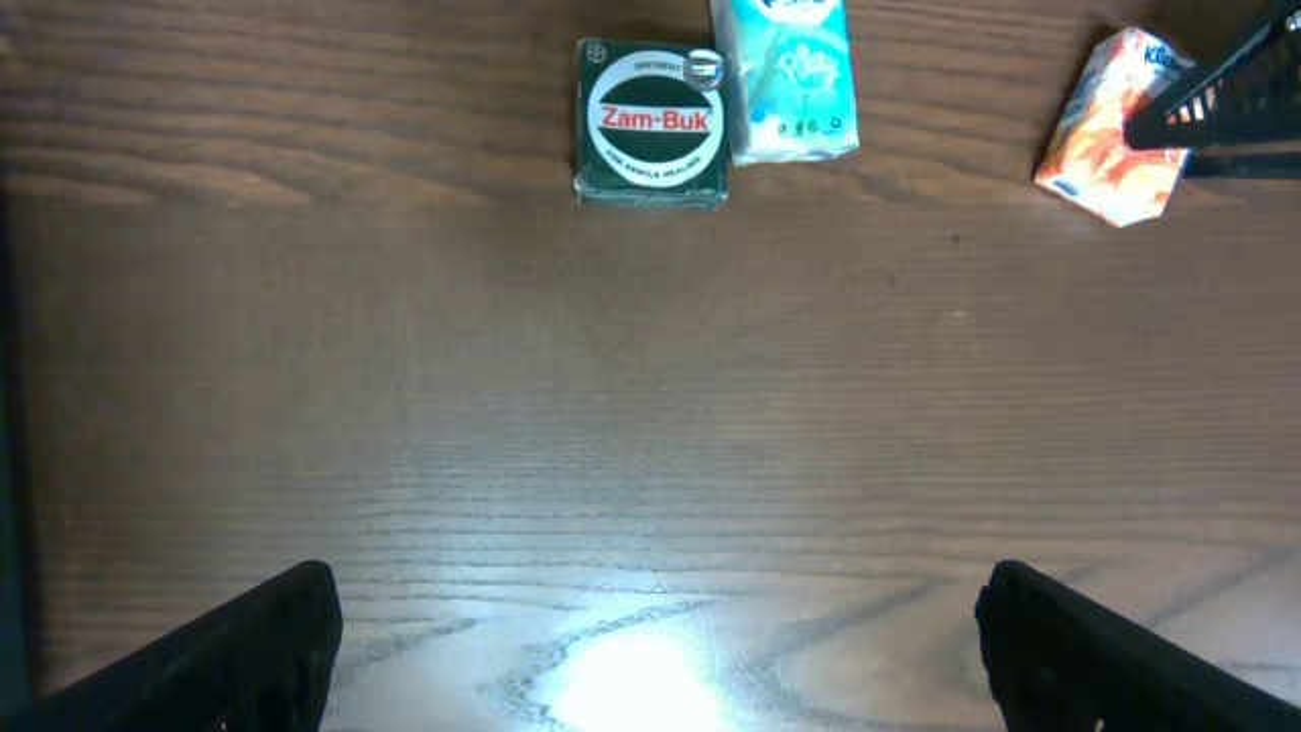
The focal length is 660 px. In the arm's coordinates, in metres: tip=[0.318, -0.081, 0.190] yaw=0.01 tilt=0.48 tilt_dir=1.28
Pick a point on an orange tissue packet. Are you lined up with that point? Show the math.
Orange tissue packet: pixel (1119, 179)
Where the gripper would land: (584, 442)
Gap right in the picture ≈ 0.235 m
Gap up in the picture ≈ 0.122 m
Picture right, in the arm's axes = (cos(yaw), sin(yaw)) = (cos(0.01), sin(0.01)) = (1.000, 0.010)
Picture up, in the arm's axes = (-sin(yaw), cos(yaw)) = (-0.010, 1.000)
Move = gap right · picture right + gap up · picture up = 0.235 · (1.000, 0.010) + 0.122 · (-0.010, 1.000) = (0.234, 0.124) m
Target = tip + move = (0.318, -0.081) + (0.234, 0.124) = (0.552, 0.043) m
Length of the move = √(0.234² + 0.124²) = 0.265 m
Lined up (within 0.02 m)? 0.265 ≥ 0.02, so no
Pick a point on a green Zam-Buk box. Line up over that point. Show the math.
Green Zam-Buk box: pixel (653, 131)
Where the gripper would land: (584, 442)
Gap right in the picture ≈ 0.024 m
Gap up in the picture ≈ 0.131 m
Picture right, in the arm's axes = (cos(yaw), sin(yaw)) = (cos(0.01), sin(0.01)) = (1.000, 0.010)
Picture up, in the arm's axes = (-sin(yaw), cos(yaw)) = (-0.010, 1.000)
Move = gap right · picture right + gap up · picture up = 0.024 · (1.000, 0.010) + 0.131 · (-0.010, 1.000) = (0.023, 0.131) m
Target = tip + move = (0.318, -0.081) + (0.023, 0.131) = (0.341, 0.050) m
Length of the move = √(0.023² + 0.131²) = 0.133 m
Lined up before moving (within 0.02 m)? 0.133 ≥ 0.02, so no
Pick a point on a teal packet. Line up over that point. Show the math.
Teal packet: pixel (783, 37)
Where the gripper would land: (584, 442)
Gap right in the picture ≈ 0.076 m
Gap up in the picture ≈ 0.168 m
Picture right, in the arm's axes = (cos(yaw), sin(yaw)) = (cos(0.01), sin(0.01)) = (1.000, 0.010)
Picture up, in the arm's axes = (-sin(yaw), cos(yaw)) = (-0.010, 1.000)
Move = gap right · picture right + gap up · picture up = 0.076 · (1.000, 0.010) + 0.168 · (-0.010, 1.000) = (0.074, 0.169) m
Target = tip + move = (0.318, -0.081) + (0.074, 0.169) = (0.392, 0.088) m
Length of the move = √(0.074² + 0.169²) = 0.184 m
Lined up before moving (within 0.02 m)? 0.184 ≥ 0.02, so no
